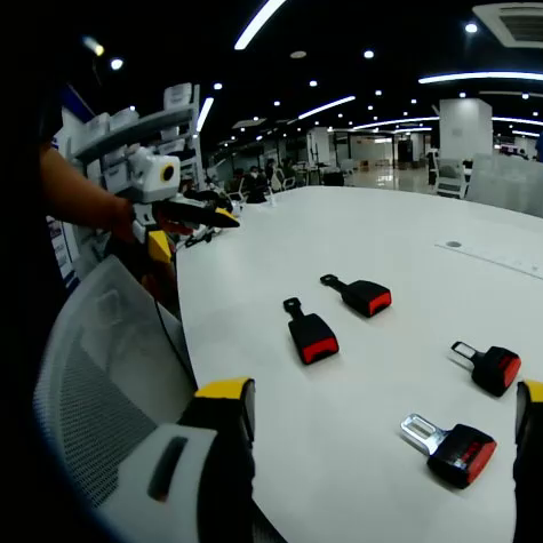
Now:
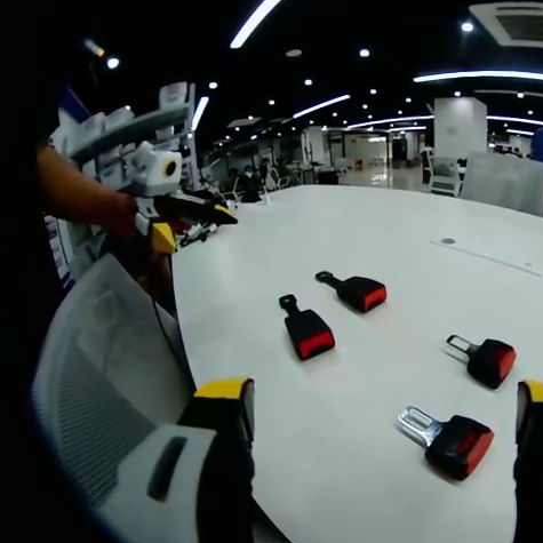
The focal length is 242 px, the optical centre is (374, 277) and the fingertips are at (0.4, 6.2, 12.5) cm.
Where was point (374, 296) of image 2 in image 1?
[379, 301]
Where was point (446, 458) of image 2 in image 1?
[448, 467]
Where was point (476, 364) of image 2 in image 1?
[480, 371]
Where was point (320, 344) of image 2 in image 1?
[324, 349]
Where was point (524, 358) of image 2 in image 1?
[529, 363]
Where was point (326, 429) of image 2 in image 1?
[329, 435]
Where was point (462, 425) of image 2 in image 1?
[465, 434]
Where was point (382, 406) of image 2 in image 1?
[385, 411]
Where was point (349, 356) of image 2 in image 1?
[353, 361]
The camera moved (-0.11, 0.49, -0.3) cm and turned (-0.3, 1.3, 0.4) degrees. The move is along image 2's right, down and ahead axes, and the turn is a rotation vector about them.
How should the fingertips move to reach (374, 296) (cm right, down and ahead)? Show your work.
Same point in image 1: (379, 301)
Lens distortion: small
Without the rotation = (379, 301) rotated by (0.3, -1.3, -0.4) degrees = (374, 300)
Parallax in y = 300 - 296 = 4 px, too small to triangulate
Depth by eye: about 36.1 cm
Right of the camera = (x - centre x) * depth / focal length = (374 - 374) * 36.1 / 242 = 0.0 cm
Down from the camera = (y - centre y) * depth / focal length = (296 - 277) * 36.1 / 242 = 2.8 cm
Offset = (right, down, depth) - fingertips = (0.0, 2.8, 36.1) - (0.4, 6.2, 12.5) = (-0.4, -3.4, 23.6) cm
Between the fingers? no
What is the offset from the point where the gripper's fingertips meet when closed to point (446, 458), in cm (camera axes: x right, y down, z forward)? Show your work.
Same point in image 1: (448, 467)
Lens distortion: too large to triangulate
Depth by eye: about 14.5 cm
Right of the camera: about 5.7 cm
Down from the camera: about 14.3 cm
Offset = (right, down, depth) - fingertips = (5.7, 14.3, 14.5) - (0.4, 6.2, 12.5) = (5.3, 8.1, 2.0) cm
Between the fingers? no
